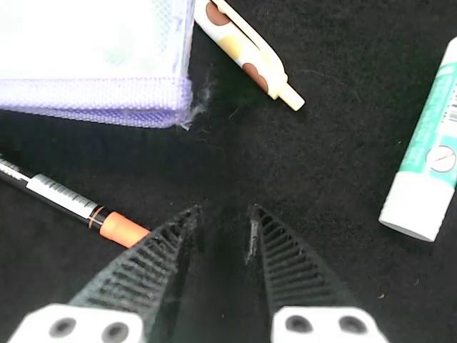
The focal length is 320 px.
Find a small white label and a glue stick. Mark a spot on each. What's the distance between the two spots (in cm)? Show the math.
Small white label: at (41, 185), depth ≈ 13.6 cm
Glue stick: at (421, 193), depth ≈ 12.7 cm
Gap across the image ≈ 15.4 cm
Depth gap = 13.6 - 12.7 = 0.9 cm
Distance = √(gap across the image² + depth gap²) = √(15.4² + 0.9²) = 15.4 cm
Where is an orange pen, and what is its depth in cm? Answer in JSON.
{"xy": [111, 224], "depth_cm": 13.2}
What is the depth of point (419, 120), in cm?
13.8
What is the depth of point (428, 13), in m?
0.15
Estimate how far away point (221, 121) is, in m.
0.15
